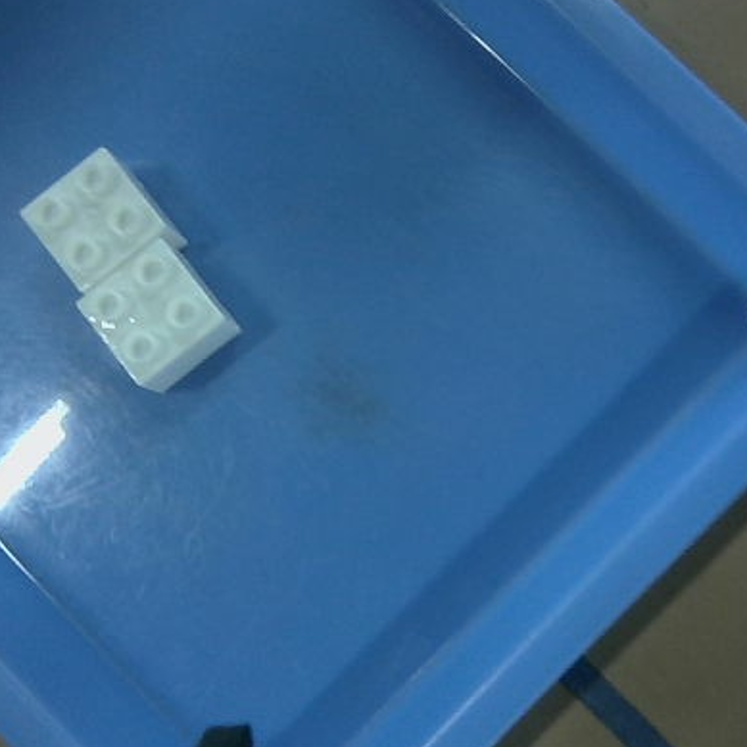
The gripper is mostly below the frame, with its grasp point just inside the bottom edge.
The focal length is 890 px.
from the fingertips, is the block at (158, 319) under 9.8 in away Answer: yep
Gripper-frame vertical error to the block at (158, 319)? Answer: up by 3.0 in
